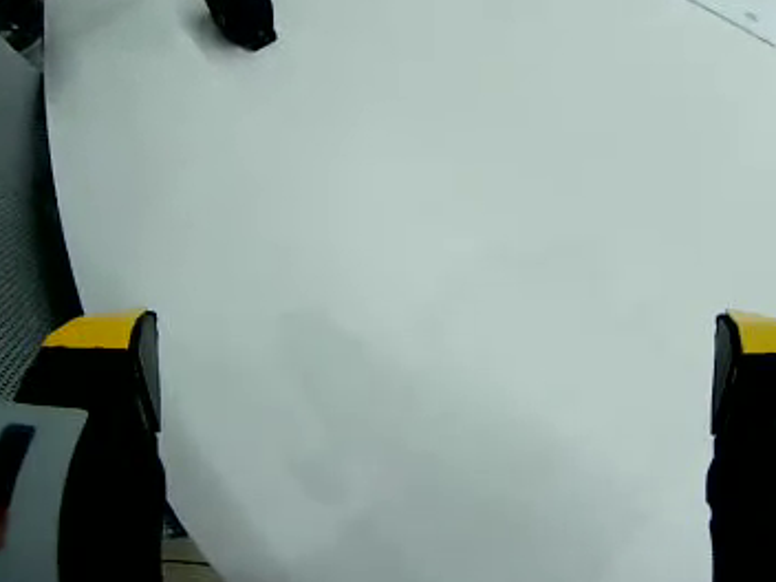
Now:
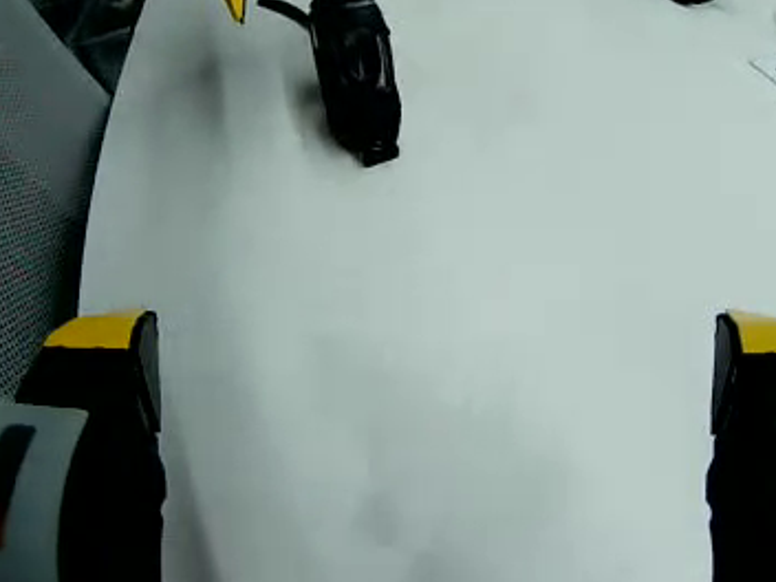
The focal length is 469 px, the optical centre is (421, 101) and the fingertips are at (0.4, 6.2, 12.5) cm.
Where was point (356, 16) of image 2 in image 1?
out of view
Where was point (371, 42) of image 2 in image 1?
out of view
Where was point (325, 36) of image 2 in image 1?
out of view
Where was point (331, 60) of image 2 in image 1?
out of view
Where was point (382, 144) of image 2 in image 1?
[263, 32]
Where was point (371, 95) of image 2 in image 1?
out of view
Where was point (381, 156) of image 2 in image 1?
[264, 41]
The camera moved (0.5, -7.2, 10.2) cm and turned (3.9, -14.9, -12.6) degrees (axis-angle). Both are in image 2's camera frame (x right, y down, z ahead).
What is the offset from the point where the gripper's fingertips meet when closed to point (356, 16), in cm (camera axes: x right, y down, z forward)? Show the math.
Same point in image 1: out of view, so can't triangulate
Depth by eye ≈ 27.0 cm
Right of the camera = (x − centre x) × depth ÷ focal length = (356 − 421) × 27.0 ÷ 469 = -3.7 cm
Down from the camera = (y − centre y) × depth ÷ focal length = (16 − 101) × 27.0 ÷ 469 = -4.9 cm
From the fingertips = (right, down, depth) − fingertips = (-3.7, -4.9, 27.0) − (0.4, 6.2, 12.5) = (-4.1, -11.1, 14.5) cm
Between the fingers? no
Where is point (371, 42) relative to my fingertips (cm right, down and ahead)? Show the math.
Same point in image 1: out of view, so can't triangulate
Depth by eye ≈ 26.8 cm
Right of the camera = (x − centre x) × depth ÷ focal length = (371 − 421) × 26.8 ÷ 469 = -2.9 cm
Down from the camera = (y − centre y) × depth ÷ focal length = (42 − 101) × 26.8 ÷ 469 = -3.4 cm
From the fingertips = (right, down, depth) − fingertips = (-2.9, -3.4, 26.8) − (0.4, 6.2, 12.5) = (-3.3, -9.6, 14.3) cm
Between the fingers? no
